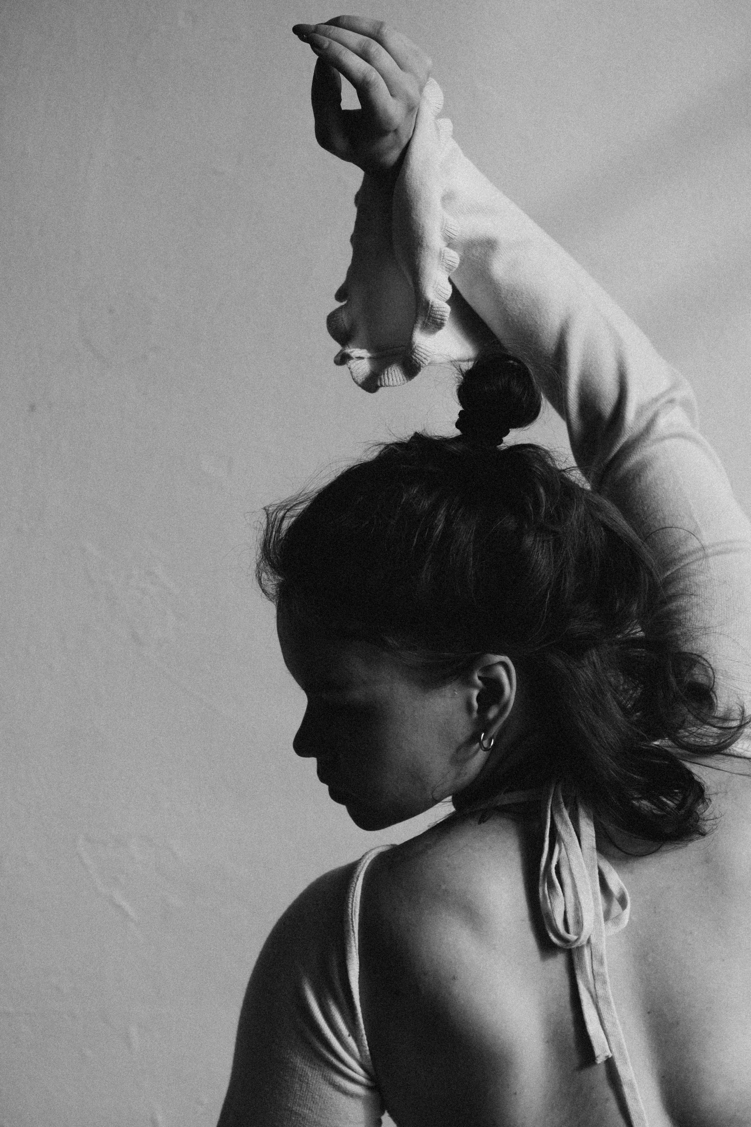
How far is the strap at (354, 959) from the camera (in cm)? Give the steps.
Opposite edges: (385, 845), (368, 1073)
Physical span ≈ 14.9 cm
Span in the image = √((385 - 368)² + (1073 - 845)²) = 229 px
Focal length ≈ 5730 px
Distance = focal length × physical span / span in the image = 5730 × 14.9 / 229 = 372.8 cm
